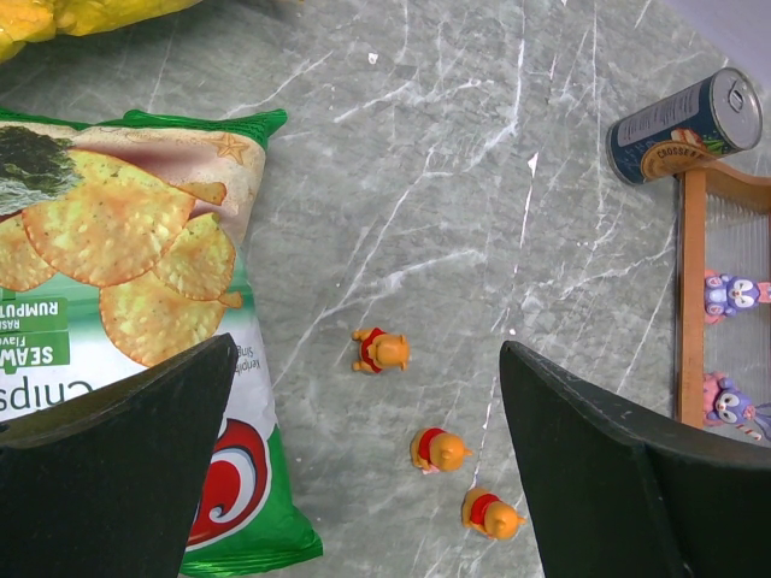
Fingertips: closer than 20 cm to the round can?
nope
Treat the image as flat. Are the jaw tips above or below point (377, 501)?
above
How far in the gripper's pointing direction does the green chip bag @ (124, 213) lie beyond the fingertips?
8.2 cm
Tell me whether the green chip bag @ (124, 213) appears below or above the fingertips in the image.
above
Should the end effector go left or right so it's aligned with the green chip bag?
left
